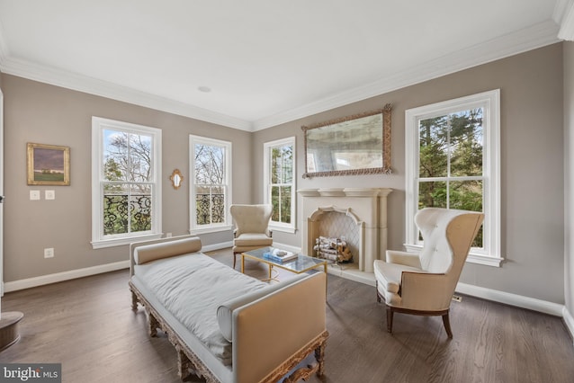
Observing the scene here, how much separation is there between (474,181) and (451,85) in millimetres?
1177

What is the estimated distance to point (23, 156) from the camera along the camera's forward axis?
279cm

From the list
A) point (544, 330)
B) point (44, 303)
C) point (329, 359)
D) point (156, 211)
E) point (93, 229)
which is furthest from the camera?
point (156, 211)

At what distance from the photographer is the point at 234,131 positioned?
496 cm

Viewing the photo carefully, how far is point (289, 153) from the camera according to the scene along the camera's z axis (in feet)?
15.2

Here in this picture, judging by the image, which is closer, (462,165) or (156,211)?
(462,165)

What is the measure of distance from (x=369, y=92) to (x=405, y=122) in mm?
741

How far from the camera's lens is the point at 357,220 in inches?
130

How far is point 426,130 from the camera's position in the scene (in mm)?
2999

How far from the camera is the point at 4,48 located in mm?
2429

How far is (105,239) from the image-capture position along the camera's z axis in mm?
3381

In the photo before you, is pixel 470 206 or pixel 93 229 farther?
pixel 93 229

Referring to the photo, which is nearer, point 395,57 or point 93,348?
point 93,348

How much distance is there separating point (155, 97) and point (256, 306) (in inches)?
156

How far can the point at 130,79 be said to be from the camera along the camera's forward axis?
321 centimetres

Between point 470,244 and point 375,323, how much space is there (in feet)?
3.44

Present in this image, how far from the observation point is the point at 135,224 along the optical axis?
12.1ft

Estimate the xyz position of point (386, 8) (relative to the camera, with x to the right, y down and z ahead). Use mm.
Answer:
(865, -1597, 1989)

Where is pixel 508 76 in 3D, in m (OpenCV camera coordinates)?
(2.33, -1.21, 2.40)

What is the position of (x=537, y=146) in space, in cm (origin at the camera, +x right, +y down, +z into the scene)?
(248, -45, 226)

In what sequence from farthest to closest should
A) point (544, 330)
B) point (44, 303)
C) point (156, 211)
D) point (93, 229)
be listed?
1. point (156, 211)
2. point (93, 229)
3. point (44, 303)
4. point (544, 330)

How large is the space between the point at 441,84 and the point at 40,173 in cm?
515

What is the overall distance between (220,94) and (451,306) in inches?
165
